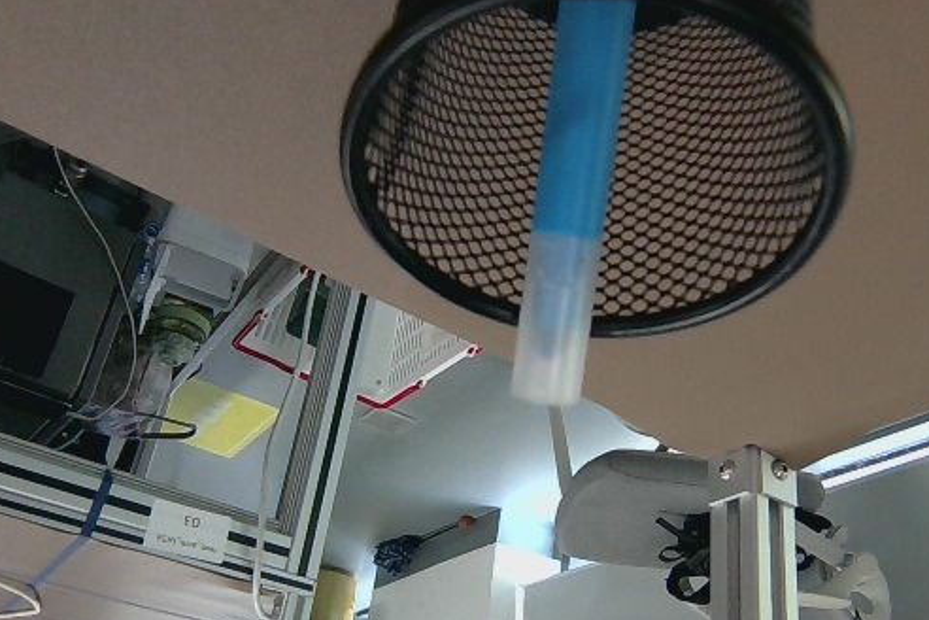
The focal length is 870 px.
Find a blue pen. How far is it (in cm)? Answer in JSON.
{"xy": [567, 171], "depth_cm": 15.5}
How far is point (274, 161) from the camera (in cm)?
29.8
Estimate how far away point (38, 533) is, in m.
0.846
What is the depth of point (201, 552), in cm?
89.7
